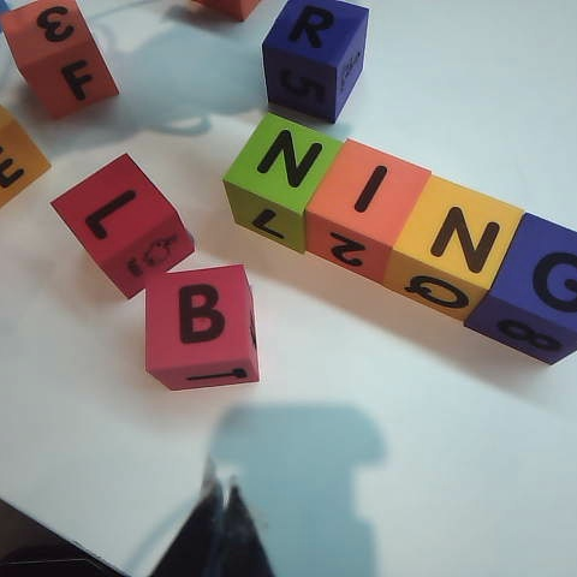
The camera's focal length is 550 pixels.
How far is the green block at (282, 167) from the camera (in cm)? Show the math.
Physical span ≈ 6.7 cm
Edge pixels: (257, 232), (299, 124)
Span in the image = √((299 − 257)² + (232 − 124)²) = 116 px
Depth = focal length × physical span ÷ span in the image = 550 × 6.7 ÷ 116 = 31.8 cm
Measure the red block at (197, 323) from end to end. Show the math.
Physical span ≈ 6.3 cm
Edge pixels: (192, 271), (204, 385)
Span in the image = √((204 − 192)² + (385 − 271)²) = 115 px
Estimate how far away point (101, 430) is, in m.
0.303
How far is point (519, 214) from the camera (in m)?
0.280
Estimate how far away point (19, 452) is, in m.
0.301
